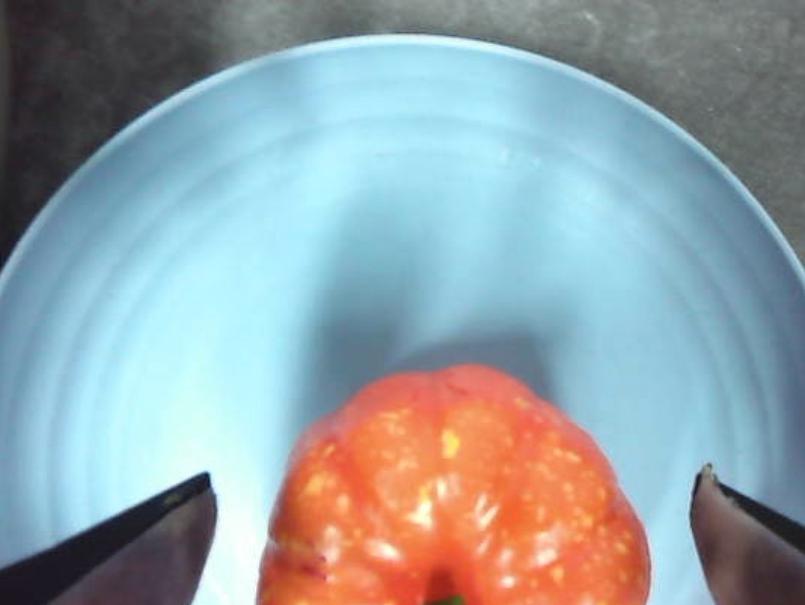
**Could you tell me how far to the left or right the blue plate seen at [415, 196] is from the fingers?**
10 mm to the left

**What 3D move, in the hand's own frame, puts the fingertips on the orange-red pumpkin seen at [454, 543]?**
0 mm to the left, 1 mm down, 15 mm back

**What is the remaining forward travel for the fingers to reach the blue plate seen at [415, 196]?**
Approx. 60 mm

